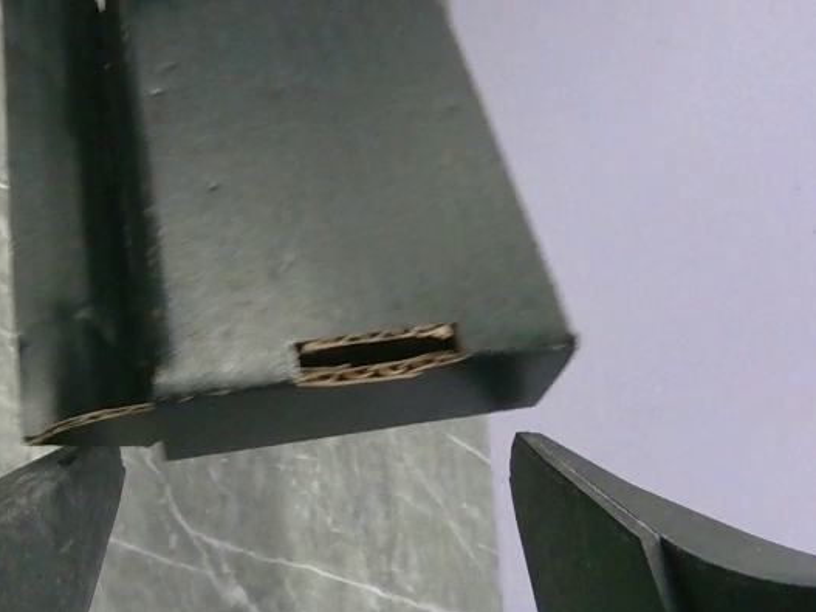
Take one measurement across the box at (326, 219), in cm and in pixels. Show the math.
Real size ≈ 9.7 cm
Edges: (13, 232), (522, 212)
Size in the image = sqrt((522 - 13)^2 + (232 - 212)^2) = 509 px
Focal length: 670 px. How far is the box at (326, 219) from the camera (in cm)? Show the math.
Depth = focal length * real size / size in the image = 670 * 9.7 / 509 = 12.8 cm
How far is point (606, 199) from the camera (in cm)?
59.2
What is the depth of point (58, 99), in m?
0.137
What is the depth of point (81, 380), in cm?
11.2
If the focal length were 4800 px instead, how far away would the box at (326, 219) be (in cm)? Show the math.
Depth = focal length * real size / size in the image = 4800 * 9.7 / 509 = 91.5 cm
